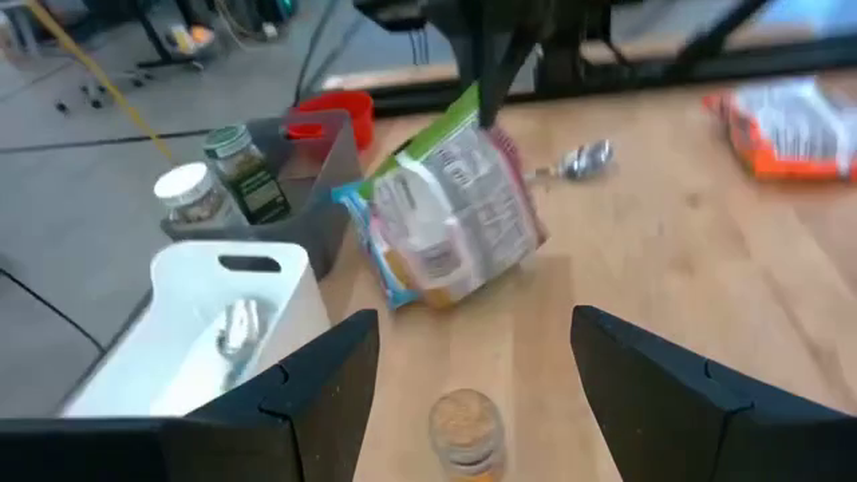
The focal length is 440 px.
1. To aim straight at the small spice jar at <465, 423>, how far up or down in the tool frame should the gripper travel (centimetres)?
down: 10.8 centimetres
2. Tell me how much farther the gripper must advance to line up with the small spice jar at <465, 423>. Report lengths in centimetres.
about 8.2 centimetres
3. Depth reading at the packet at <450, 226> (centimetres)?
about 28.6 centimetres
